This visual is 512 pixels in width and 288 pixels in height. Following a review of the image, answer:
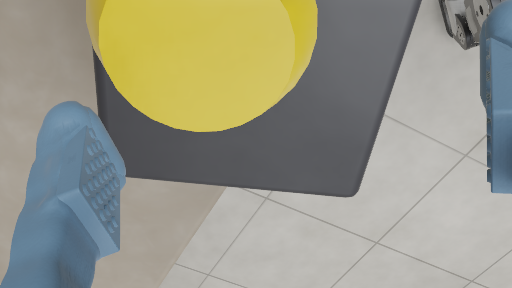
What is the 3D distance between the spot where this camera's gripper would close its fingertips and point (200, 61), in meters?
0.053

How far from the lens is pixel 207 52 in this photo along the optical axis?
17.5 cm

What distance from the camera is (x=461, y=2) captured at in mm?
1145

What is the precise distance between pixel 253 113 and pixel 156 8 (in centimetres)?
5.3

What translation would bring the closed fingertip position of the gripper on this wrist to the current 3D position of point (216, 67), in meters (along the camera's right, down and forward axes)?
(-0.021, -0.015, 0.044)

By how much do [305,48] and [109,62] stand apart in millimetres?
72

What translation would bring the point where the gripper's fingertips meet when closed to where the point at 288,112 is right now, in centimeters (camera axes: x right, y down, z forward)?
(1.5, -0.9, 19.9)

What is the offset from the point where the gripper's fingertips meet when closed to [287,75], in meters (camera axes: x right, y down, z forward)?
(0.005, -0.013, 0.046)

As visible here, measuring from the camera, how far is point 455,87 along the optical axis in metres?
1.366

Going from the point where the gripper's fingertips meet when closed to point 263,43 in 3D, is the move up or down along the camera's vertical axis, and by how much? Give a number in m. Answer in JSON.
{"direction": "up", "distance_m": 0.023}

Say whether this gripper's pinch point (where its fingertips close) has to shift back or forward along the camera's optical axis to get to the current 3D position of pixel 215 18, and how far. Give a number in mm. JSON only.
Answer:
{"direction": "forward", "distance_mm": 33}

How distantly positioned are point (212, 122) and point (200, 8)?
0.047m

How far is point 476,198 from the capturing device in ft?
5.306

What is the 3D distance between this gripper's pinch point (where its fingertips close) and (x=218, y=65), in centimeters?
5.1

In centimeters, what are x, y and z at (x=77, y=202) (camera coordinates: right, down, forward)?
(-4.0, 1.3, 10.9)

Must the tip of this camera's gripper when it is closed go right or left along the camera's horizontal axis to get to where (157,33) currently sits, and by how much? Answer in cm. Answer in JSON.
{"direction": "left", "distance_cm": 4.1}

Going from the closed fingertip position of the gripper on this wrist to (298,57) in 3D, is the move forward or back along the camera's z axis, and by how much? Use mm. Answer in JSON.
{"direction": "forward", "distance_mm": 46}

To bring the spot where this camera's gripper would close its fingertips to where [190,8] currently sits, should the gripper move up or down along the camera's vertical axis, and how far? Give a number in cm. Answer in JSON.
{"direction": "up", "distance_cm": 3.3}

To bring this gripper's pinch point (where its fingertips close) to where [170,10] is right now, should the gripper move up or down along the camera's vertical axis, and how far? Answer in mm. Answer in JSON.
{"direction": "up", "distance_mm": 33}

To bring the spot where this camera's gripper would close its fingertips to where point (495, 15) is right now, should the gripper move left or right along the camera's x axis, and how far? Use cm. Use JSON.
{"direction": "right", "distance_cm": 4.6}
